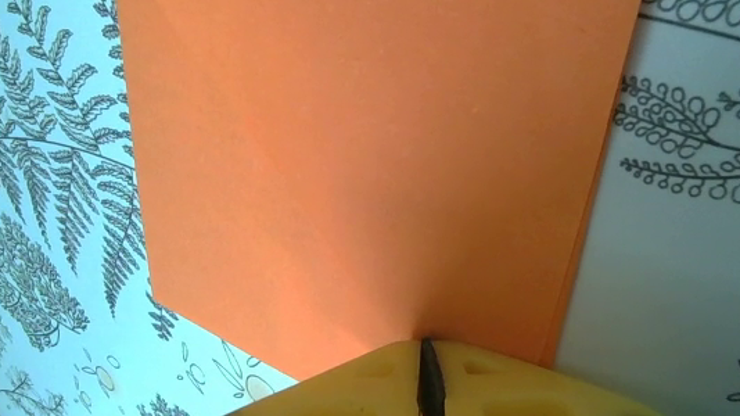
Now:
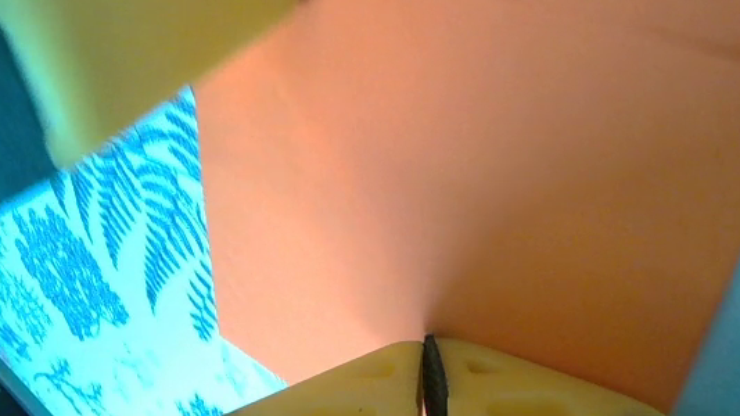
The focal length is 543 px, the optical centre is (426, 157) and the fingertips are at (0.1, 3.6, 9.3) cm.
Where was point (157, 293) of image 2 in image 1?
[116, 295]
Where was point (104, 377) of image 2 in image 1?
[65, 388]
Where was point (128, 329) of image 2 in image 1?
[88, 335]
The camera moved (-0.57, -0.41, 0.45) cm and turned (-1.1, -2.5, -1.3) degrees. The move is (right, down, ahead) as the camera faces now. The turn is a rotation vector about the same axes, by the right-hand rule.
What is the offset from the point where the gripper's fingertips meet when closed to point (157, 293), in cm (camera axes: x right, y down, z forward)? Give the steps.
In image 1: (116, 295)
Lens distortion: small
Without the rotation = (116, 295) rotated by (1.1, 2.5, 1.3) degrees = (145, 274)
Parallax in y = 274 - 293 = -19 px
Pixels from centre = 274 - 157 = 117 px
Depth = (focal length · move down - pixels from centre · move ahead) / parallax = (543 · (-0.41) - 117 · 0.45) / (-19) = (-222.63 - 52.65) / (-19) = -275.28 / (-19) = 14.5 cm
Right of the camera = (x - centre x) · depth / focal length = (157 - 426) · 14.5 / 543 = -7.2 cm
Down from the camera = (y - centre y) · depth / focal length = (293 - 157) · 14.5 / 543 = 3.6 cm
From the fingertips = (right, down, depth) - fingertips = (-7.2, 3.6, 14.5) - (0.1, 3.6, 9.3) = (-7.3, 0.0, 5.2) cm
If I closed now, would that point be between the fingertips? no
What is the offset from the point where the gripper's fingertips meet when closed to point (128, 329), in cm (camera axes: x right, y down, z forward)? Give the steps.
In image 1: (88, 335)
Lens distortion: small
Without the rotation = (88, 335) rotated by (1.1, 2.5, 1.3) degrees = (118, 312)
Parallax in y = 312 - 329 = -17 px
Pixels from centre = 312 - 157 = 155 px
Depth = (focal length · move down - pixels from centre · move ahead) / parallax = (543 · (-0.41) - 155 · 0.45) / (-17) = (-222.63 - 69.75) / (-17) = -292.38 / (-17) = 17.2 cm
Right of the camera ≈ -9.6 cm
Down from the camera ≈ 5.5 cm
From the fingertips = (right, down, depth) - fingertips = (-9.6, 5.5, 17.2) - (0.1, 3.6, 9.3) = (-9.7, 1.9, 7.9) cm
If I closed now, would that point be between the fingertips? no
